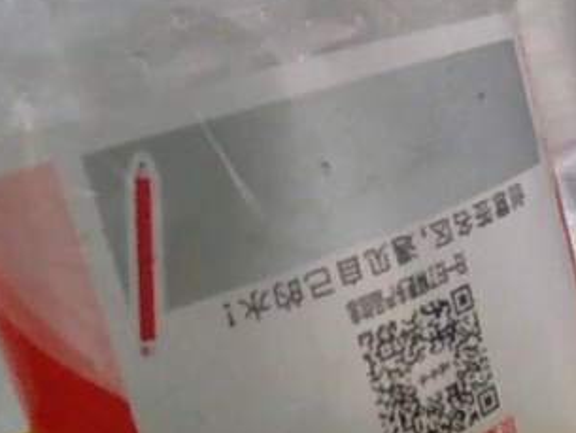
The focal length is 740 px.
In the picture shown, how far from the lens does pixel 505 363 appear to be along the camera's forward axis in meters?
0.066

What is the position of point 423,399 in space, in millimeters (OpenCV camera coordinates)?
(11, 15, 61)

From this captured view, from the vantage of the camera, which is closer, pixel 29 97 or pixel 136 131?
pixel 136 131

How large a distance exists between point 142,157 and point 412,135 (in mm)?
22

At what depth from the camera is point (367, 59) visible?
2.34 inches

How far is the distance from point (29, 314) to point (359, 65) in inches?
1.27

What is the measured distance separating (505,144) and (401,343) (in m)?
0.021

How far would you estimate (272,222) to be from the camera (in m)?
0.057

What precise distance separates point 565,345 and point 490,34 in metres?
0.031

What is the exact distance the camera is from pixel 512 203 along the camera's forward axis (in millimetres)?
67

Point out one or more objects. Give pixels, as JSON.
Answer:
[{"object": "clear bottle", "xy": [314, 282]}]

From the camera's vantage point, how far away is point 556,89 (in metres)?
0.284

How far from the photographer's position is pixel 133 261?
56 mm

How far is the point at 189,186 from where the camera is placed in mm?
56

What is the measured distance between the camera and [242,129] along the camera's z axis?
57 millimetres

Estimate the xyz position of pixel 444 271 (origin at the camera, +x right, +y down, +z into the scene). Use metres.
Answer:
(0.013, 0.005, 0.062)

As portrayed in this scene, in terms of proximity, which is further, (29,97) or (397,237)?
(29,97)
